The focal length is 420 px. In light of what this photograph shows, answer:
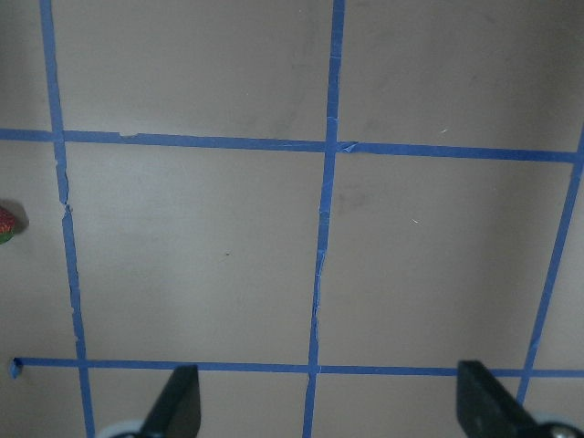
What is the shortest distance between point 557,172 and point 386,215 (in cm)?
16.5

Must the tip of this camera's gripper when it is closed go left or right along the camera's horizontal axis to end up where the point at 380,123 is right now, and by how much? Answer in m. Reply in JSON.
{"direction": "right", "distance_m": 0.066}

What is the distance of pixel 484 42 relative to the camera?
362 millimetres

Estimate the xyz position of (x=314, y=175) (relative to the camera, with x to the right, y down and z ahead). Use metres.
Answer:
(0.019, -0.042, 0.393)

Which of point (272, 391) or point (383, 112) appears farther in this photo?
point (272, 391)

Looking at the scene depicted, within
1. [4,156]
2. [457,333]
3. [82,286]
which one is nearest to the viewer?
[4,156]

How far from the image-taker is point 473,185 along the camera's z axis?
0.399 m

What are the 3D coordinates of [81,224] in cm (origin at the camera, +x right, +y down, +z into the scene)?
(-20.0, 0.4, 40.0)

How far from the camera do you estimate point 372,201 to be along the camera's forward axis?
0.401 meters

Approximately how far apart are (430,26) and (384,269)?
225mm

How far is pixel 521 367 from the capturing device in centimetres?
46.1

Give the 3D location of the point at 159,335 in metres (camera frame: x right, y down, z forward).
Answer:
(-0.138, 0.119, 0.437)

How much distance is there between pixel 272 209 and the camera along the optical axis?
401 millimetres

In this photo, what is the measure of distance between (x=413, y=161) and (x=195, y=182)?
0.202 metres

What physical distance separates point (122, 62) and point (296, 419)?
1.322 feet

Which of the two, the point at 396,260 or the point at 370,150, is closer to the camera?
the point at 370,150

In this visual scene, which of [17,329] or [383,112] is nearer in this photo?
[383,112]

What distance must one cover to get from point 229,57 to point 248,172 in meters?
0.100

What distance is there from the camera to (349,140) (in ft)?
1.259

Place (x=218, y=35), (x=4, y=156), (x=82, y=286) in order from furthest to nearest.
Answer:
(x=82, y=286), (x=4, y=156), (x=218, y=35)

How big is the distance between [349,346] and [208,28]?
334 mm

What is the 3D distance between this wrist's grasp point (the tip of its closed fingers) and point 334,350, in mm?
301

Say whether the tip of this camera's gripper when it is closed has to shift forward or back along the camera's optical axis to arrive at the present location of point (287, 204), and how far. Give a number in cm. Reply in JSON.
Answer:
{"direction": "forward", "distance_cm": 23.9}

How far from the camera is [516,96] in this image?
1.234 ft

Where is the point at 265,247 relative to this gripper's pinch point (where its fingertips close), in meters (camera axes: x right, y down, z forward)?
(-0.040, -0.031, 0.251)

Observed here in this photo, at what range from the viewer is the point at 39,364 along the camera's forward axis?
443 mm

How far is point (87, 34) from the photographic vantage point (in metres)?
0.352
